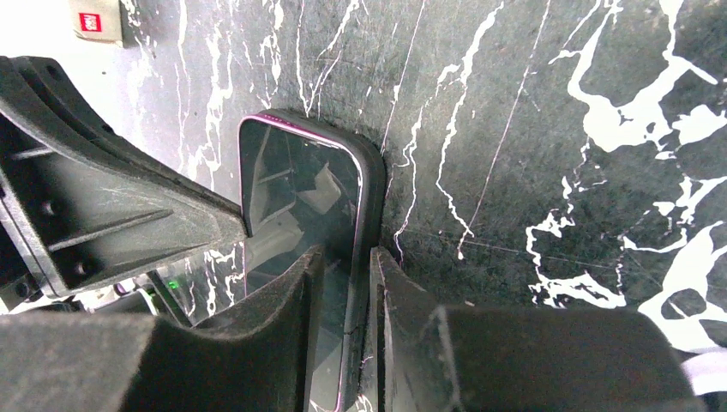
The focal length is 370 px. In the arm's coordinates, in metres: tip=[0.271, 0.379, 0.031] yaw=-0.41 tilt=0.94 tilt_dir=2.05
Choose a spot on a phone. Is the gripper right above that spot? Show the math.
Phone: pixel (311, 165)
Where the gripper would land: (346, 253)
Error right in the image ≈ -0.017 m
Error up in the image ≈ 0.033 m
Image right, in the arm's axes = (cos(yaw), sin(yaw)) = (cos(-0.41), sin(-0.41)) = (0.917, -0.399)
Image up, in the arm's axes = (-sin(yaw), cos(yaw)) = (0.399, 0.917)
Move = error right × image right + error up × image up = -0.017 × (0.917, -0.399) + 0.033 × (0.399, 0.917) = (-0.002, 0.037) m
New position = tip + move = (0.271, 0.379) + (-0.002, 0.037) = (0.269, 0.416) m
Length of the move = √((-0.002)² + 0.037²) = 0.037 m
Lined up (within 0.02 m)? 0.037 ≥ 0.02, so no
